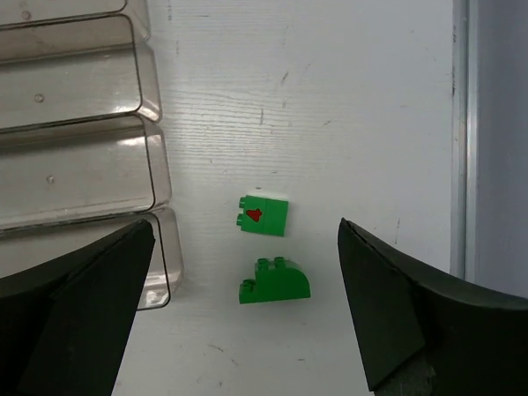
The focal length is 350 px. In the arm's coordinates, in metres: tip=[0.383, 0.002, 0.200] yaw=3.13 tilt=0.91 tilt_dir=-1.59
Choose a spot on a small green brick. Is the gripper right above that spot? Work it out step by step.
Small green brick: pixel (264, 215)
Spot straight below the gripper: (250, 211)
Offset right in the picture ≈ 0.012 m
Offset up in the picture ≈ -0.004 m
Picture right, in the arm's axes = (cos(yaw), sin(yaw)) = (cos(3.13), sin(3.13)) = (-1.000, 0.012)
Picture up, in the arm's axes = (-sin(yaw), cos(yaw)) = (-0.012, -1.000)
Move = offset right × picture right + offset up × picture up = 0.012 × (-1.000, 0.012) + (-0.004) × (-0.012, -1.000) = (-0.012, 0.004) m
Goal = tip + move = (0.383, 0.002) + (-0.012, 0.004) = (0.371, 0.006) m
Length of the move = √((-0.012)² + 0.004²) = 0.013 m
Lined up (within 0.02 m)? 0.013 < 0.02, so yes
